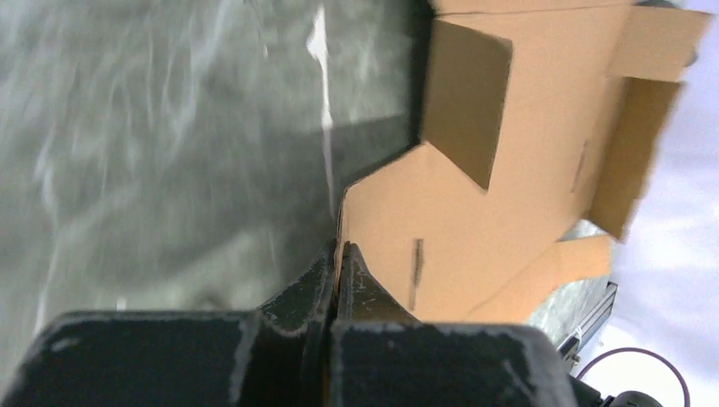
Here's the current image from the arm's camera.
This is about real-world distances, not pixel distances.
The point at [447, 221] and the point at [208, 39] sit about eighteen centimetres from each other.
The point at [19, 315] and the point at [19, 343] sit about one centimetre from each other.
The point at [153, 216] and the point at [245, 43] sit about eight centimetres from each other.
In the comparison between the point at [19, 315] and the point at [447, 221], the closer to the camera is the point at [19, 315].
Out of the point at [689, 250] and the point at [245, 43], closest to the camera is the point at [245, 43].
